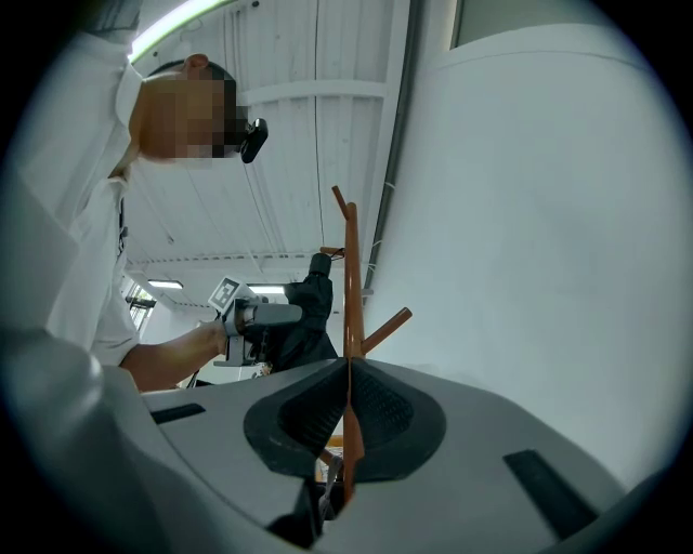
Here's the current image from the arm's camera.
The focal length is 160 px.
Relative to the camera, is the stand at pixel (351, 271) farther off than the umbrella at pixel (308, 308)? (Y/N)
Y.
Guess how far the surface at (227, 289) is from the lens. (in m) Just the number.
0.255
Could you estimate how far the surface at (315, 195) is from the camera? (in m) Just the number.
1.641
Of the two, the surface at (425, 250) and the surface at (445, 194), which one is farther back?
surface at (425, 250)
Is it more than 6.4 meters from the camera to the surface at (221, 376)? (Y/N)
N.
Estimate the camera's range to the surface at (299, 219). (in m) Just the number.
1.872
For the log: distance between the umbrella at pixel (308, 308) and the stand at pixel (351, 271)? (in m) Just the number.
0.115
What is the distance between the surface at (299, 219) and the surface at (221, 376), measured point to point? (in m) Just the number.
4.087
